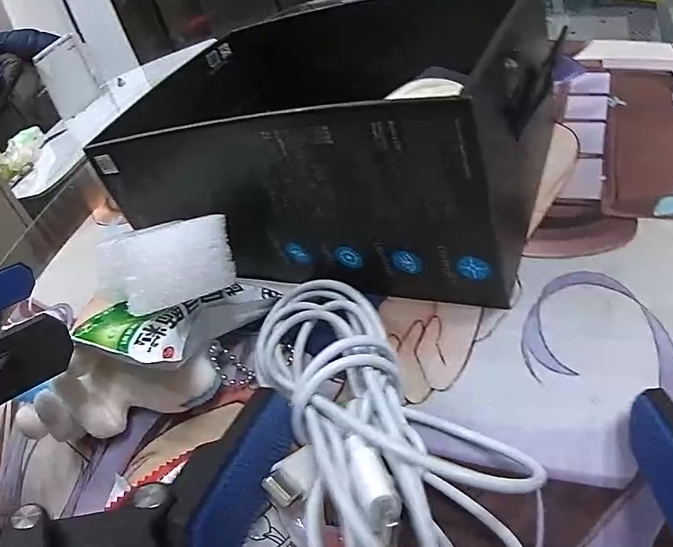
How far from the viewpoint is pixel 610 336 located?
0.414 feet

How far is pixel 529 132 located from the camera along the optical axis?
15.5 cm

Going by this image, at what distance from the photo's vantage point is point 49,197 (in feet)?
2.658

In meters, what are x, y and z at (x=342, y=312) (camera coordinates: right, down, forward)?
(0.002, 0.012, 0.157)

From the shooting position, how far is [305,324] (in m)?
0.160

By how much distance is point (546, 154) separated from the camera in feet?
0.617

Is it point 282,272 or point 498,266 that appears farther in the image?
point 282,272

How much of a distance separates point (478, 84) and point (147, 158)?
0.127 metres

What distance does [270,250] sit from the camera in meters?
0.181

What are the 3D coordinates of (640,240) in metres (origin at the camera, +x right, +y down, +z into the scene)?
(0.104, -0.012, 0.146)

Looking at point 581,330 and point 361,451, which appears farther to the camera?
point 581,330

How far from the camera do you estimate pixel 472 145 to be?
110mm

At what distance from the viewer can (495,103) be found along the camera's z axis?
0.118 meters

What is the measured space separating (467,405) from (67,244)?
0.304 m

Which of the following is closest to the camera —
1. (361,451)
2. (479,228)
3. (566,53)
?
(361,451)

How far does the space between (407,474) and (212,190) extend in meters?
0.117

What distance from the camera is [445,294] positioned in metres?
0.155

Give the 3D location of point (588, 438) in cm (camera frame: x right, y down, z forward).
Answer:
(6.3, 4.4, 10.9)

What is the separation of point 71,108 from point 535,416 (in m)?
1.481

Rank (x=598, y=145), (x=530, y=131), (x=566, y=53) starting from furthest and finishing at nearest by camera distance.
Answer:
1. (x=566, y=53)
2. (x=598, y=145)
3. (x=530, y=131)

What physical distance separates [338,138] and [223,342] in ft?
0.311

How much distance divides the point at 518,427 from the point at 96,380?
0.143m

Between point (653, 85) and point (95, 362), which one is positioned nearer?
point (95, 362)
